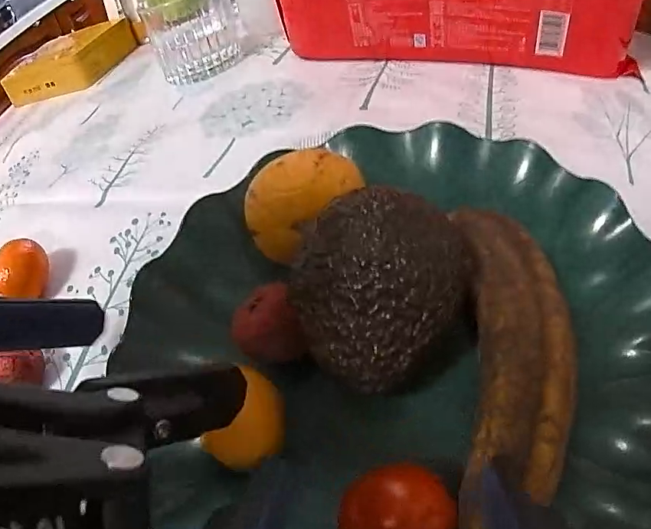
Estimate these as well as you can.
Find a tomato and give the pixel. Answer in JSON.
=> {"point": [397, 513]}
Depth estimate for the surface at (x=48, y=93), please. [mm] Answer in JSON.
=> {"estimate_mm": 488}
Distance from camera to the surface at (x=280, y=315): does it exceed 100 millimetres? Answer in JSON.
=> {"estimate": true}
